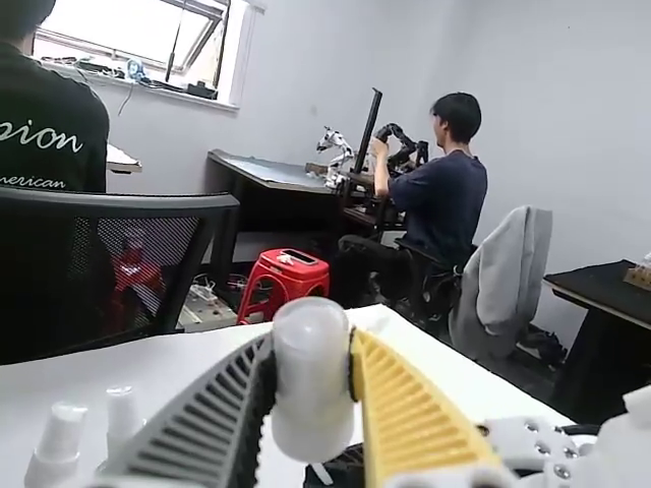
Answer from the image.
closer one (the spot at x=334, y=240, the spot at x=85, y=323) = the spot at x=85, y=323
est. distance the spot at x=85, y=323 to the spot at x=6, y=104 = 0.38 m
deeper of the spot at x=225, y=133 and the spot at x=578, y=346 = the spot at x=225, y=133
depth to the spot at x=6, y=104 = 0.72 m
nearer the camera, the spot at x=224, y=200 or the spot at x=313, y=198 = the spot at x=224, y=200
